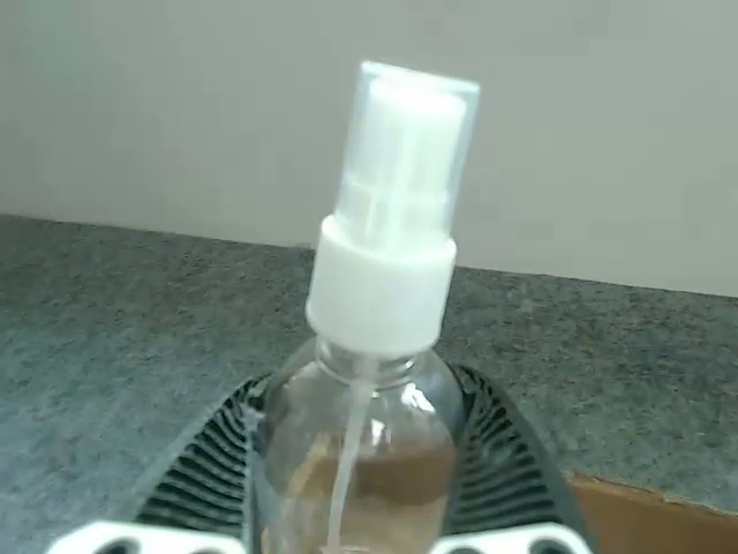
The estimated depth of the spot at (34, 29) from the camera is 13.3 inches.
The estimated depth of the spot at (362, 479) from the camera is 3.9 inches.
The estimated depth of the spot at (57, 268) from the camera is 15.0 inches.
The estimated depth of the spot at (92, 245) from the camera is 15.9 inches.
The estimated depth of the spot at (640, 80) from the camera is 9.3 inches.
The estimated depth of the spot at (126, 216) from the camera is 16.6 inches.
The spot at (632, 533) sits 6.2 inches from the camera.
